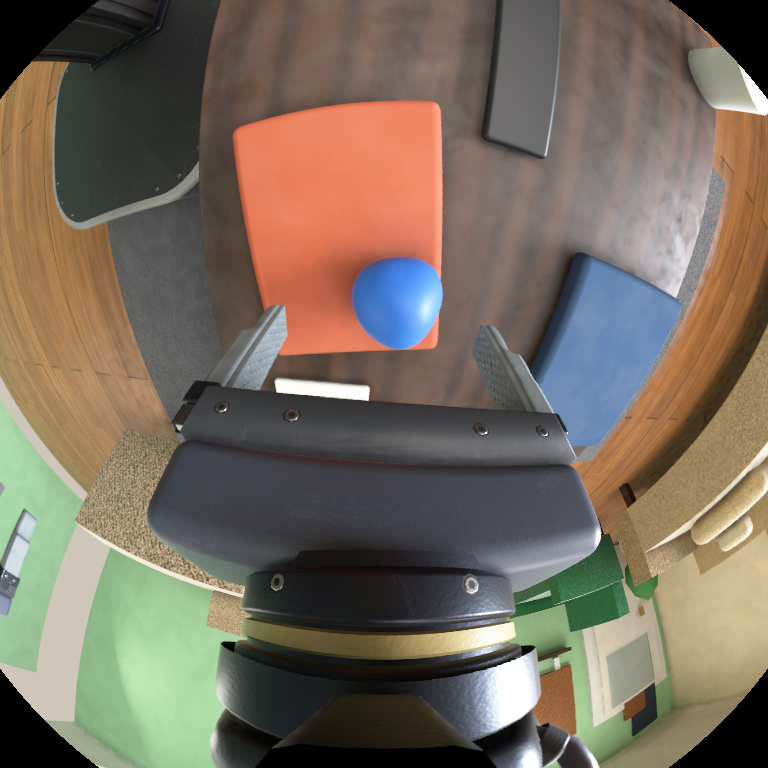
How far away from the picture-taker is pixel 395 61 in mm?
121

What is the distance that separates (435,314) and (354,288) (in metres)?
0.057

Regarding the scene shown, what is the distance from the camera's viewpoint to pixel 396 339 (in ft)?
0.615

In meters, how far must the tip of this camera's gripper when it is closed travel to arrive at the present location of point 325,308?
0.099

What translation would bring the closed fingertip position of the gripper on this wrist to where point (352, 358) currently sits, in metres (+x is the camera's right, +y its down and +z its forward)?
(-0.032, 0.005, 0.141)

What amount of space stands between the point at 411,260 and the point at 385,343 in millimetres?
60

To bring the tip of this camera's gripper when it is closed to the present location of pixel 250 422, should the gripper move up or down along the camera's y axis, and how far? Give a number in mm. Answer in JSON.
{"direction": "down", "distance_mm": 42}

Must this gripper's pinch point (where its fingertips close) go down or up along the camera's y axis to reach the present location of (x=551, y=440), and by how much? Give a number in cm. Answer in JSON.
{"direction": "down", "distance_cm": 4.8}

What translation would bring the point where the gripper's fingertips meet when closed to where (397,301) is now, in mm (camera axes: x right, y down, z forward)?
(9, -18, 10)

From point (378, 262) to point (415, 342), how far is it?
60mm

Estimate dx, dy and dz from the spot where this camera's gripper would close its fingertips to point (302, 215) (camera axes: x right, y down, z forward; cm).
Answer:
(-6.1, -9.7, 2.8)

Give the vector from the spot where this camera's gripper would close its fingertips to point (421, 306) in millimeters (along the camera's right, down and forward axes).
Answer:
(24, -16, 12)

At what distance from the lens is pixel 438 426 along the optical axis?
0.074 m

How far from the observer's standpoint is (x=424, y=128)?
0.478 ft

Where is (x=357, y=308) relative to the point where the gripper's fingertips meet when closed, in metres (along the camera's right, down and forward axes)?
(-0.017, -0.019, 0.028)

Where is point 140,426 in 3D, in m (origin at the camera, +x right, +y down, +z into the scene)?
(-1.189, 0.208, 1.044)

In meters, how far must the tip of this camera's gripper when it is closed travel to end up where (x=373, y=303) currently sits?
0.025

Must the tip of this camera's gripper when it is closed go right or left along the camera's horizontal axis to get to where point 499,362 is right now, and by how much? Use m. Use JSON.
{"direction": "right", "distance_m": 0.056}

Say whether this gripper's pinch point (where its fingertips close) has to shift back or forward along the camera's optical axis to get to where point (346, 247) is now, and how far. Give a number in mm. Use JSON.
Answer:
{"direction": "forward", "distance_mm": 45}

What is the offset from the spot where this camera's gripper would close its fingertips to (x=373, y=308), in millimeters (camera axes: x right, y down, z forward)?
(-6, -16, 17)
